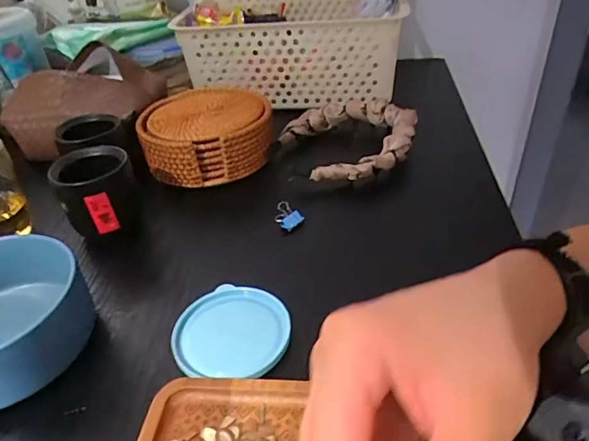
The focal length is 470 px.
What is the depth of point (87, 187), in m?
0.398
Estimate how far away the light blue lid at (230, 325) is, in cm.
33.5
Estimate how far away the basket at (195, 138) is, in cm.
52.6
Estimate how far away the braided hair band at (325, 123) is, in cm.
52.6
